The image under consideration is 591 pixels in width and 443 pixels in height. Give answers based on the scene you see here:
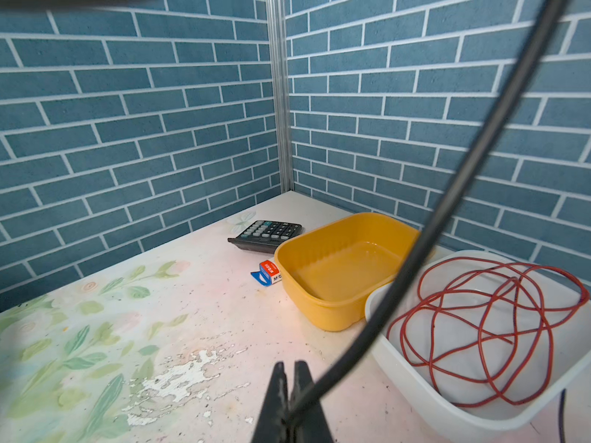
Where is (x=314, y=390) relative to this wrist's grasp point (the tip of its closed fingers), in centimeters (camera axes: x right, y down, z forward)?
(0.9, -1.1, -2.4)

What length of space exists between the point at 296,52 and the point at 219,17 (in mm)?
196

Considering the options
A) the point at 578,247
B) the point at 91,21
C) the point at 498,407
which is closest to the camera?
the point at 498,407

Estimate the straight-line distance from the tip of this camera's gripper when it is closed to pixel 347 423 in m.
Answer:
0.22

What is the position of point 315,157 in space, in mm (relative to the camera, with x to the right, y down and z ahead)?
(58, -171, 738)

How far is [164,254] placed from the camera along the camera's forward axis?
0.53m

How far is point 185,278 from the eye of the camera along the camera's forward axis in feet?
1.52

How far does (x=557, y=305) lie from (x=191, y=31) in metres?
0.76

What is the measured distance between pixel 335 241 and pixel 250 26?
0.54 m

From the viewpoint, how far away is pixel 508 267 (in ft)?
1.05

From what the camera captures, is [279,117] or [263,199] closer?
[279,117]

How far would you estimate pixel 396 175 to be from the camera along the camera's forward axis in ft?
1.89

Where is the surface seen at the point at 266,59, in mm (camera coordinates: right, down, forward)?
(-80, -404, 685)

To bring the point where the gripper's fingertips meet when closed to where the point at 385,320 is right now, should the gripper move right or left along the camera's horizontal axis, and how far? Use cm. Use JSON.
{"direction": "right", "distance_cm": 2.6}

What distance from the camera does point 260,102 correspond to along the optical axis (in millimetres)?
710

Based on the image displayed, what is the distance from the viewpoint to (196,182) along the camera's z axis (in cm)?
64.6

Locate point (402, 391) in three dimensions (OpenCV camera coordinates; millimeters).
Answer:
(114, 171, 265)

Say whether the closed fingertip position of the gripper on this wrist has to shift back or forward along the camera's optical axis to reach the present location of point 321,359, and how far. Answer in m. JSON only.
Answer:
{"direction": "forward", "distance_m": 0.222}

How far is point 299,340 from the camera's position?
0.34 meters

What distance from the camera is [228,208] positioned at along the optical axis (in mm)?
736

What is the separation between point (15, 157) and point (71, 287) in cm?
22.9

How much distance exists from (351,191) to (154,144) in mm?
489

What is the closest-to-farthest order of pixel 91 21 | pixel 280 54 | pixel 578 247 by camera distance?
pixel 578 247
pixel 91 21
pixel 280 54

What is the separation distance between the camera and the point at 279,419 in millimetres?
65

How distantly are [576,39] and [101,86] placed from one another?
72.9 centimetres

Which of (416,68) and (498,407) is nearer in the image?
(498,407)

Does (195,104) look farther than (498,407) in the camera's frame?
Yes
